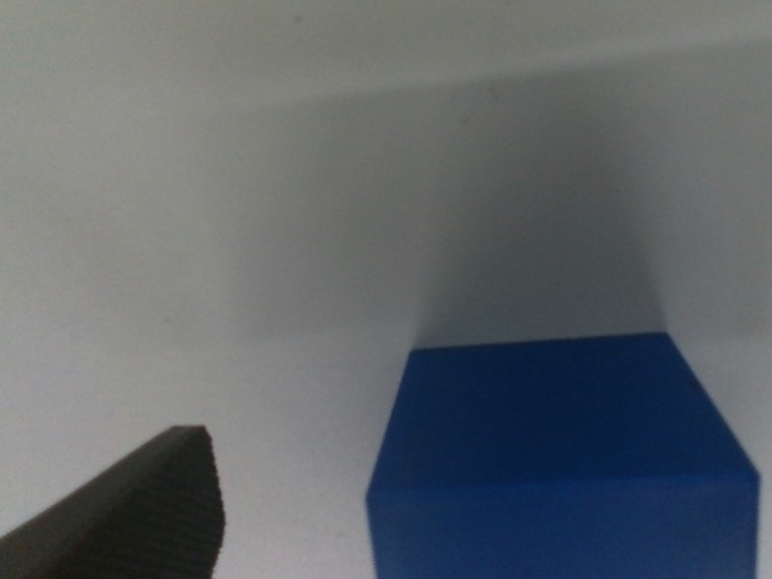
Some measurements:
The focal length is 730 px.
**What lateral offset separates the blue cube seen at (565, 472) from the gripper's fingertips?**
right by 9 millimetres

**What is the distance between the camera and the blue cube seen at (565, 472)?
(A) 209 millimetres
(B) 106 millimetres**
B

